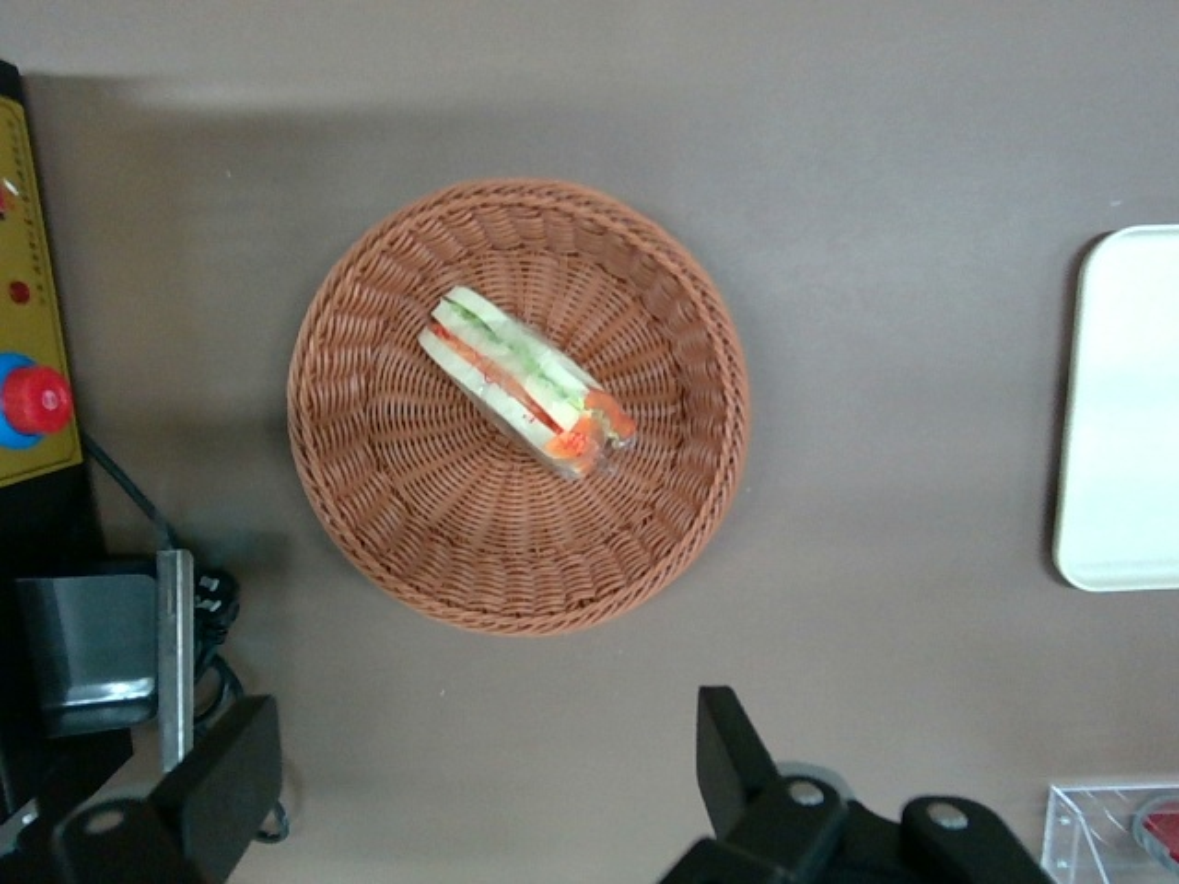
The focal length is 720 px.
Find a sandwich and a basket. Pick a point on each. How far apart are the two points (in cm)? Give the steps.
Sandwich: at (525, 385), depth ≈ 39.7 cm
Basket: at (369, 479), depth ≈ 49.6 cm
Offset in the image plane ≈ 13.1 cm
Depth offset = 49.6 − 39.7 = 9.9 cm
Distance = √(offset in the image plane² + depth offset²) = √(13.1² + 9.9²) = 16.4 cm
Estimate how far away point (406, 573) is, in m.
0.484
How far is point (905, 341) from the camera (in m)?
0.509
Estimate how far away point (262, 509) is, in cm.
51.9
